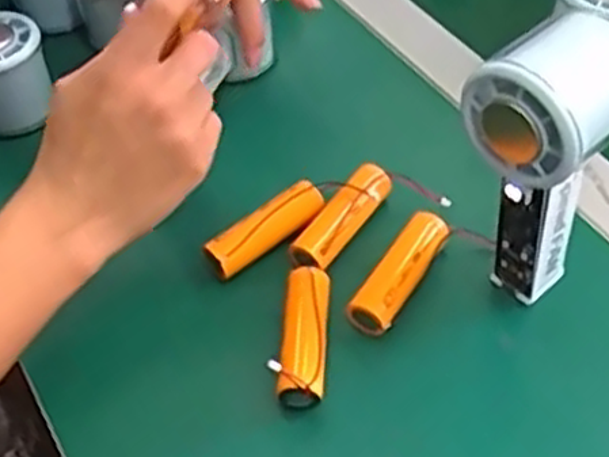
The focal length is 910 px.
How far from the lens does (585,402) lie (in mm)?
436

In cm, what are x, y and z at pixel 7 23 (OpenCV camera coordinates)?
(-18.4, -12.7, 56.2)

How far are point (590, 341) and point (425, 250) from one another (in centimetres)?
9.2

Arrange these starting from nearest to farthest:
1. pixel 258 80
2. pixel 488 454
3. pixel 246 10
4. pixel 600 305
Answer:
pixel 488 454, pixel 600 305, pixel 246 10, pixel 258 80

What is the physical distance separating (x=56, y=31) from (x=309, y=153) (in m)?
0.204

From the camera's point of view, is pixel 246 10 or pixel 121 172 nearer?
pixel 121 172

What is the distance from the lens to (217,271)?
0.488 m

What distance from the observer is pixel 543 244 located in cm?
43.9

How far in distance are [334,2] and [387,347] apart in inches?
10.73

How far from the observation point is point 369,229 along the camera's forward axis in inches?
19.82

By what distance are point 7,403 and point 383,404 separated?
270mm

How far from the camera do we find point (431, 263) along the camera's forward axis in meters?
0.487

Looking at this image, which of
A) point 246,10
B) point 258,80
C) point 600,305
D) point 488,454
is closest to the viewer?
point 488,454

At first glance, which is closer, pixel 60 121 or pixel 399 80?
pixel 60 121

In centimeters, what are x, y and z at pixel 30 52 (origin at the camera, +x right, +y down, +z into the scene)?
(-16.7, -10.7, 55.1)

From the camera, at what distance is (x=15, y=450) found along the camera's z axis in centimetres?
59.2

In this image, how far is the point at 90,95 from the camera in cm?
43.7

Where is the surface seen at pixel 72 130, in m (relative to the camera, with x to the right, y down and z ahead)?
(-0.111, -0.047, 0.435)

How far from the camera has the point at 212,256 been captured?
19.03 inches

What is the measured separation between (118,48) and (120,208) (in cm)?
7.7

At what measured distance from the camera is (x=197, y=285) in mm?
487
